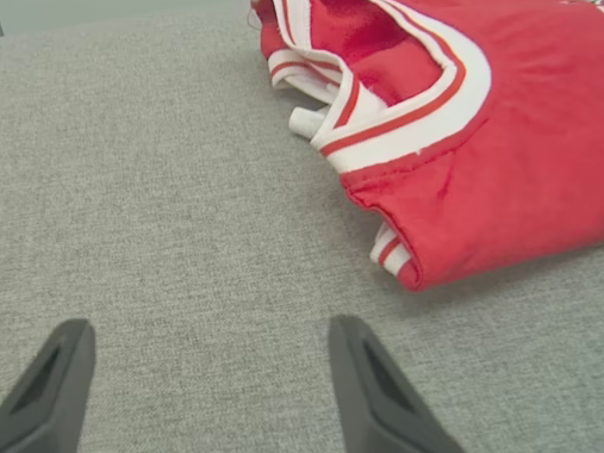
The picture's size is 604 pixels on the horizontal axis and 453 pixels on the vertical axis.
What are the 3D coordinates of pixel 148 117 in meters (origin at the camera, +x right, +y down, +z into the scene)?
(-0.072, -0.051, 0.270)

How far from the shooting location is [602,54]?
10.12 inches

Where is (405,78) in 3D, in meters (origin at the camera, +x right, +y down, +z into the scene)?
(0.037, -0.055, 0.237)

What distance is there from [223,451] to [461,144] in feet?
0.428

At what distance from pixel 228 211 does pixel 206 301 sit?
0.147 ft

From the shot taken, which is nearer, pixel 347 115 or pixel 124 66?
pixel 347 115

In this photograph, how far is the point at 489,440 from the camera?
16.3cm

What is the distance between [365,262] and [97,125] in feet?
0.464

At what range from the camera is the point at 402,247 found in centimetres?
18.7

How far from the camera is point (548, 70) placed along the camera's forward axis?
248 mm

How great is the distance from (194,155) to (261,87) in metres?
0.066

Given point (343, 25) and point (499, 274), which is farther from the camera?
point (343, 25)

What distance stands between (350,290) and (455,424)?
53 millimetres

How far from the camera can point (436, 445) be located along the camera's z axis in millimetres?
81

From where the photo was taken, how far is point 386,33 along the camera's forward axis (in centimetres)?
29.3

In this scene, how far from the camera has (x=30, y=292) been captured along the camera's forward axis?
185 mm

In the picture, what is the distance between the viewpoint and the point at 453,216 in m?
0.189

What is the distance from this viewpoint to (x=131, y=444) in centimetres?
15.0

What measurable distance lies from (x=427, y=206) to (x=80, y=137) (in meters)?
0.156

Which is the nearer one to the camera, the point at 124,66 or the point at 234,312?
the point at 234,312

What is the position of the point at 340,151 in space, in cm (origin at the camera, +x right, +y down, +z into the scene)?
(1.2, -2.4, 20.4)
